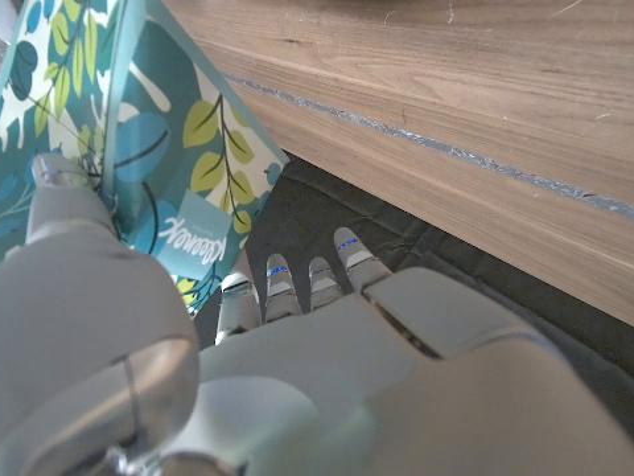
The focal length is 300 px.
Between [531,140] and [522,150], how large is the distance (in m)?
0.017

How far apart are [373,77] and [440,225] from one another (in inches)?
13.43

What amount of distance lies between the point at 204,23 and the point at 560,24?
0.511 meters

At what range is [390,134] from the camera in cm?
45.4

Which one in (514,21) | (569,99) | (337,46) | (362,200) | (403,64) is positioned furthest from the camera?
(362,200)

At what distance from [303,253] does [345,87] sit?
38.9 centimetres

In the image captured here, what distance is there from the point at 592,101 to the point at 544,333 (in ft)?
1.329

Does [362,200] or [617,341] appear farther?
[362,200]

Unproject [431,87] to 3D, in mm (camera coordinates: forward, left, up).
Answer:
(331, -114, 142)

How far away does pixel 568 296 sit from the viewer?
1.795ft

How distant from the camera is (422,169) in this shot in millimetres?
484

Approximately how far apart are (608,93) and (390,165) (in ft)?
1.008

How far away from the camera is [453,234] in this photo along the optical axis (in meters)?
0.619

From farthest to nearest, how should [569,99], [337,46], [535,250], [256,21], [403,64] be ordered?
[535,250] → [256,21] → [337,46] → [403,64] → [569,99]

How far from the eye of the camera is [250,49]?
1.606 ft

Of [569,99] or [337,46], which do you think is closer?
[569,99]

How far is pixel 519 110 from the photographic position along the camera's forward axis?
0.294m

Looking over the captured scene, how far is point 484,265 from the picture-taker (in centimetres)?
59.9

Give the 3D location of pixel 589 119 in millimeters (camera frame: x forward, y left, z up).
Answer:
(267, -206, 83)

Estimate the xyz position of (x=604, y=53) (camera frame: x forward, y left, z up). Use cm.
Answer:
(22.2, -17.9, 10.7)

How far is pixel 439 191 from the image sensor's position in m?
0.509

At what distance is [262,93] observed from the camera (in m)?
0.610
